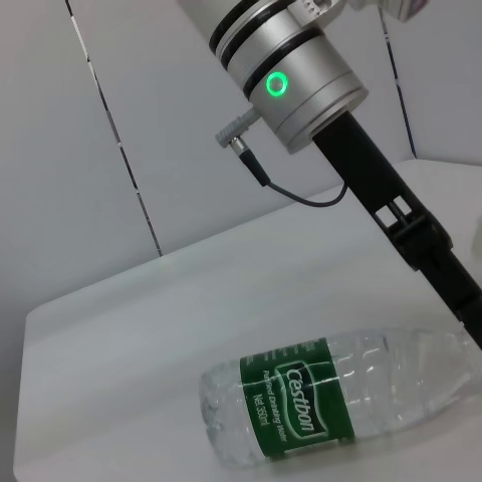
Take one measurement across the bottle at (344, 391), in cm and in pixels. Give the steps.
Actual span ≈ 5.9 cm
Edge pixels: (332, 337), (356, 439)
Span in pixels = √((356 - 332)² + (439 - 337)²) = 105 px
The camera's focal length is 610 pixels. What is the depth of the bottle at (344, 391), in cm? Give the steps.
Distance = focal length × actual span / span in pixels = 610 × 5.9 / 105 = 34.3 cm
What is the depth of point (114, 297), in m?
0.766
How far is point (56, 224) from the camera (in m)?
0.859
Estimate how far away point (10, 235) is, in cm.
85.2
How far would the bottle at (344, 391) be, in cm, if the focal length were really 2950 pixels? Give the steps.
Distance = focal length × actual span / span in pixels = 2950 × 5.9 / 105 = 165.8 cm
